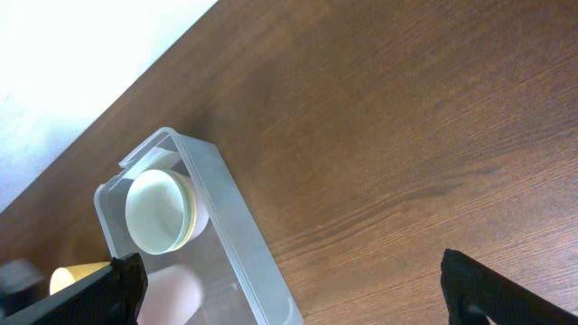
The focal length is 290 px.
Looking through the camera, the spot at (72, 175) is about 64.0 cm away.
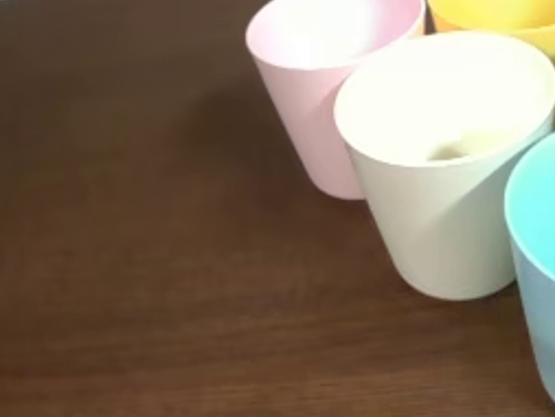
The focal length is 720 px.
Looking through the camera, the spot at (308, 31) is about 33.7 cm away.
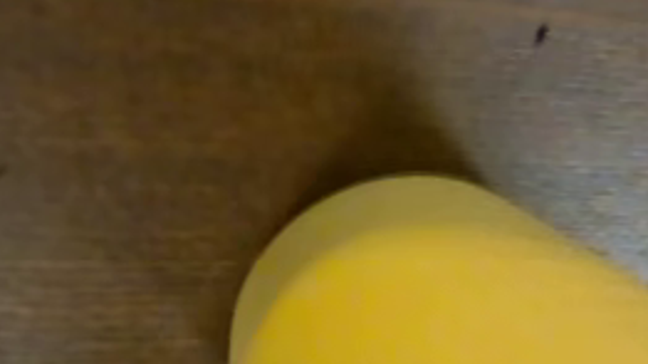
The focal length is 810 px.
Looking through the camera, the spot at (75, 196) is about 12.7 cm away.
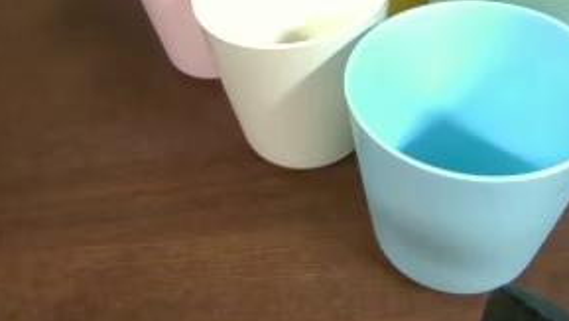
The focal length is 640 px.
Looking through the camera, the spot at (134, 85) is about 34.2 cm away.
